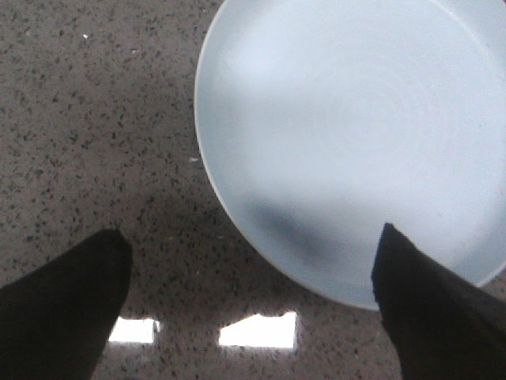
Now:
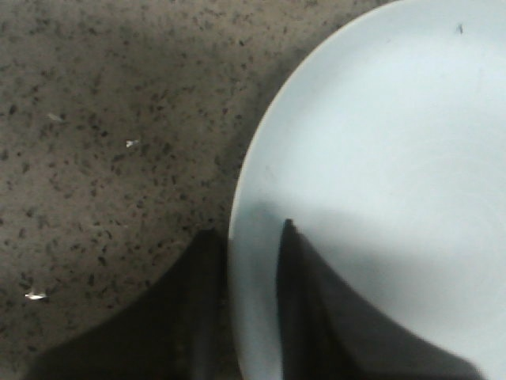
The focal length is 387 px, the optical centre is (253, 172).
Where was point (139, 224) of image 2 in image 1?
[142, 100]
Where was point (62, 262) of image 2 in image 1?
[95, 122]
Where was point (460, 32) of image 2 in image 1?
out of view
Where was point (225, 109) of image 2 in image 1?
[195, 27]
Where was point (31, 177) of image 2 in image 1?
[73, 72]
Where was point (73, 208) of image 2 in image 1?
[100, 90]
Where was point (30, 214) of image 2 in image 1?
[74, 94]
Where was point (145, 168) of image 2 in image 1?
[144, 65]
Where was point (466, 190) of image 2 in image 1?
[371, 75]
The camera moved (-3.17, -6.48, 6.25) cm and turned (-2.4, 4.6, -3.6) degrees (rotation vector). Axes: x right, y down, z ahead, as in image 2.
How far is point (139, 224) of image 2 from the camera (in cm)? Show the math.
In image 1: (142, 100)
Lens distortion: small
With the camera's turn undone = (142, 100) rotated by (2.4, -4.6, 3.6) degrees = (112, 73)
Disparity in y = 73 − 224 = -151 px
Pixels from centre = 73 − 172 = -99 px
Depth = (focal length × move down − pixels from centre × move ahead) / disparity = (387 × (-6.48) − (-99) × 6.25) / (-151) = (-2507.76 − (-618.75)) / (-151) = -1889.01 / (-151) = 12.5 cm
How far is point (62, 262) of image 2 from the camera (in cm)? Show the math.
In image 1: (95, 122)
Lens distortion: small
With the camera's turn undone = (95, 122) rotated by (2.4, -4.6, 3.6) degrees = (60, 92)
Disparity in y = 92 − 262 = -170 px
Pixels from centre = 92 − 172 = -80 px
Depth = (focal length × move down − pixels from centre × move ahead) / disparity = (387 × (-6.48) − (-80) × 6.25) / (-170) = (-2507.76 − (-500)) / (-170) = -2007.76 / (-170) = 11.8 cm
